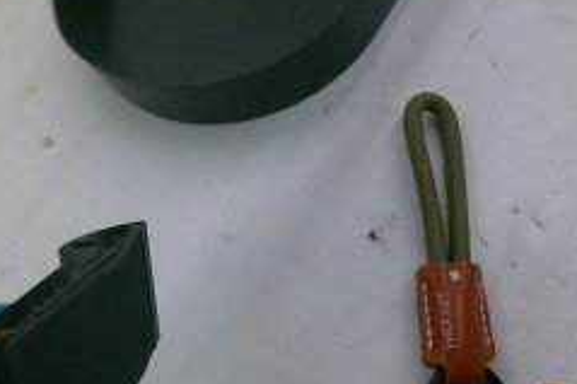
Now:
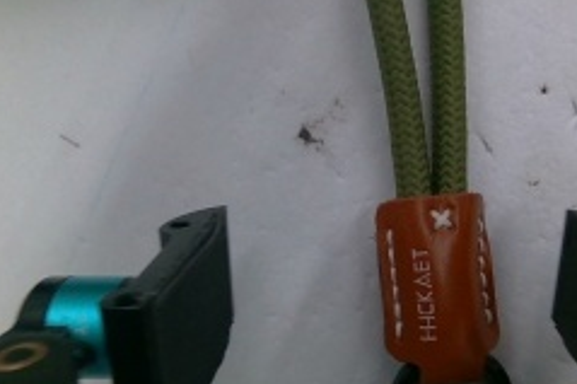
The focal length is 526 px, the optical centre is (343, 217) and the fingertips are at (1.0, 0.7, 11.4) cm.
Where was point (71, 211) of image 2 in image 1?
[222, 280]
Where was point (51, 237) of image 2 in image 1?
[206, 296]
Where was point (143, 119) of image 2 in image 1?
[274, 226]
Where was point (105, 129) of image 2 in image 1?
[249, 231]
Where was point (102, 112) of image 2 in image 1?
[249, 222]
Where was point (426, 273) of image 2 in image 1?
[446, 306]
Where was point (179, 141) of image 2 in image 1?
[295, 239]
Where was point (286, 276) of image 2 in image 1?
[356, 322]
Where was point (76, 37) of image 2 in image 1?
[238, 181]
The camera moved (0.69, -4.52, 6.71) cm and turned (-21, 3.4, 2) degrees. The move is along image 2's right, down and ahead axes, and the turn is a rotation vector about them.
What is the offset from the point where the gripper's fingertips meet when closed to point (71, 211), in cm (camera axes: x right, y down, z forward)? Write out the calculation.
Same point in image 1: (222, 280)
Lens distortion: small
Without the rotation = (222, 280) rotated by (21, -3.4, -2) degrees = (184, 89)
Parallax in y = 89 - 211 = -122 px
Pixels from centre = 89 - 217 = -128 px
Depth = (focal length * move down - pixels from centre * move ahead) / parallax = (526 * (-4.52) - (-128) * 6.71) / (-122) = (-2377.52 - (-858.88)) / (-122) = -1518.64 / (-122) = 12.4 cm
Right of the camera = (x - centre x) * depth / focal length = (71 - 343) * 12.4 / 526 = -6.4 cm
Down from the camera = (y - centre y) * depth / focal length = (211 - 217) * 12.4 / 526 = -0.1 cm
Offset = (right, down, depth) - fingertips = (-6.4, -0.1, 12.4) - (1.0, 0.7, 11.4) = (-7.4, -0.8, 1.0) cm
Would closing now pinch that exact spot? no
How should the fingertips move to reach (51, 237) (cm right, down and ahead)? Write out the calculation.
Same point in image 1: (206, 296)
Lens distortion: small
Without the rotation = (206, 296) rotated by (21, -3.4, -2) degrees = (170, 106)
Parallax in y = 106 - 237 = -131 px
Pixels from centre = 106 - 217 = -111 px
Depth = (focal length * move down - pixels from centre * move ahead) / parallax = (526 * (-4.52) - (-111) * 6.71) / (-131) = (-2377.52 - (-744.81)) / (-131) = -1632.71 / (-131) = 12.5 cm
Right of the camera = (x - centre x) * depth / focal length = (51 - 343) * 12.5 / 526 = -6.9 cm
Down from the camera = (y - centre y) * depth / focal length = (237 - 217) * 12.5 / 526 = 0.5 cm
Offset = (right, down, depth) - fingertips = (-6.9, 0.5, 12.5) - (1.0, 0.7, 11.4) = (-7.9, -0.2, 1.1) cm
Would closing now pinch that exact spot? no
